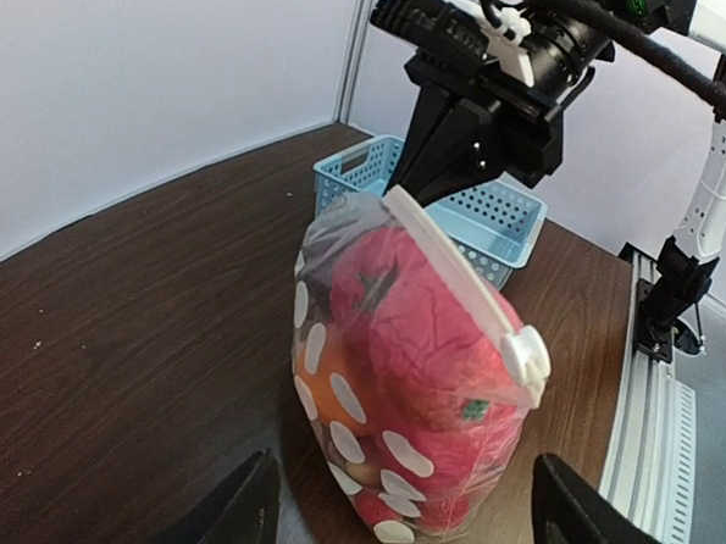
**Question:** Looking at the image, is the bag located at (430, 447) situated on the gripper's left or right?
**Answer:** I'm going with right.

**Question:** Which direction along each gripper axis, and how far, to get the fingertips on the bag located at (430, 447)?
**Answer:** Shift 1.1cm right, 5.7cm down and 5.8cm forward.

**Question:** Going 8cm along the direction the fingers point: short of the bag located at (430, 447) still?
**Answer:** No.

